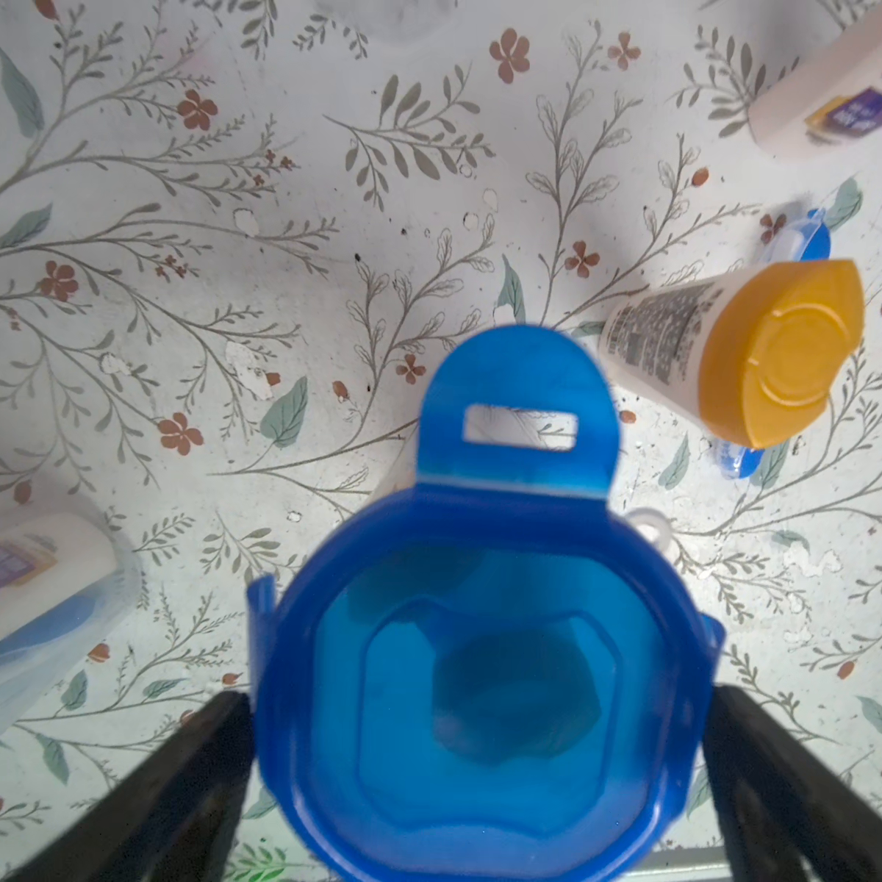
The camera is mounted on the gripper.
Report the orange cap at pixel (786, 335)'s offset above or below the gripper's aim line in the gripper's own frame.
Up by 5.8 centimeters.
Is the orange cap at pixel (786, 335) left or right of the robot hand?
Right.
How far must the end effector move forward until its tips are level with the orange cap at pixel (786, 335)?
4.4 centimeters.
